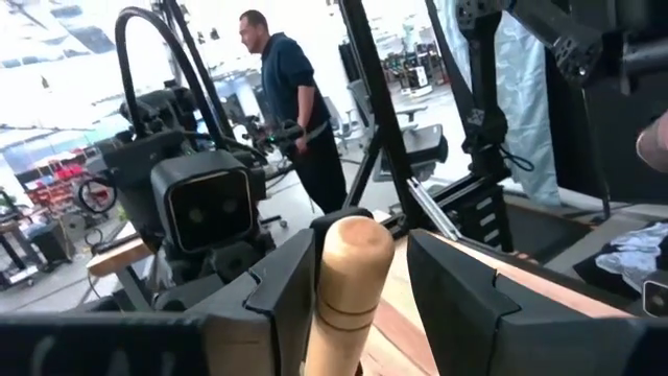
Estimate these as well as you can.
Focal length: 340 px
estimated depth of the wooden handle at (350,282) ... 8.7cm
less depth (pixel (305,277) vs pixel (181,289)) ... pixel (305,277)
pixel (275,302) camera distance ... 6.3cm
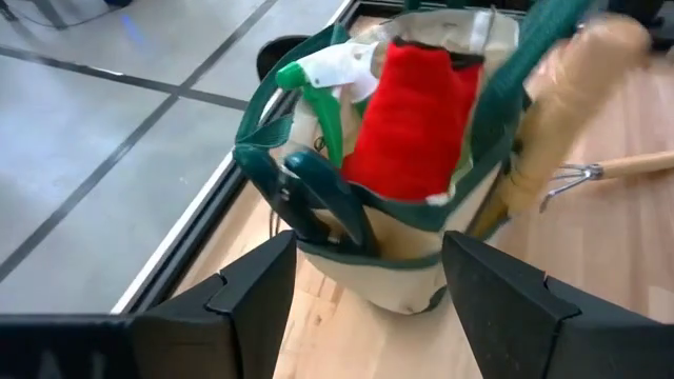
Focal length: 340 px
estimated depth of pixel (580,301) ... 6.2cm
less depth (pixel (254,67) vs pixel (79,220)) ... pixel (79,220)
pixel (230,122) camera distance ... 171.8cm
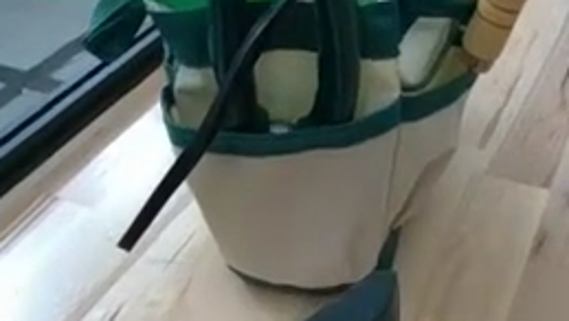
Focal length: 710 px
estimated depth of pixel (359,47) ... 25.0cm
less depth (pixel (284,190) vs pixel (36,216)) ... pixel (284,190)
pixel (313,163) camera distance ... 26.8cm
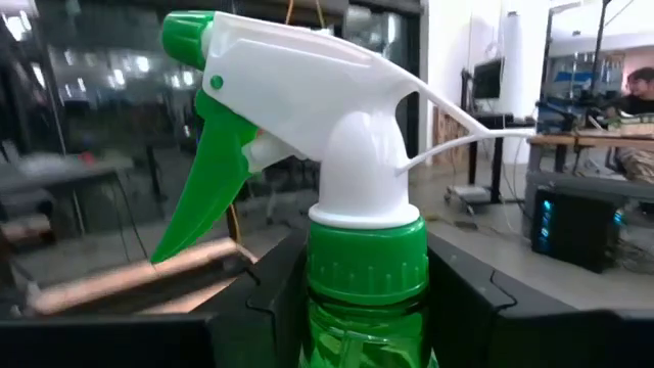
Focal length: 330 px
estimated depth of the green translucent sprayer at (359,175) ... 7.7cm
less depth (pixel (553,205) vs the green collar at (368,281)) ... the green collar at (368,281)
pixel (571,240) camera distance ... 225.2cm
